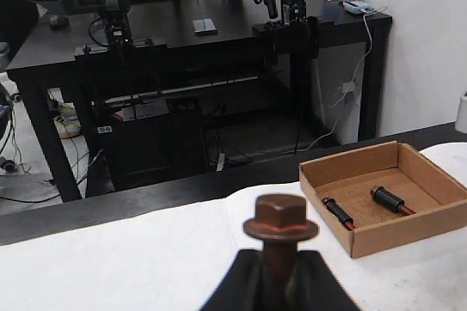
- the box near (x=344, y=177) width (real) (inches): 6.6
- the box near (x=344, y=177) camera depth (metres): 0.599
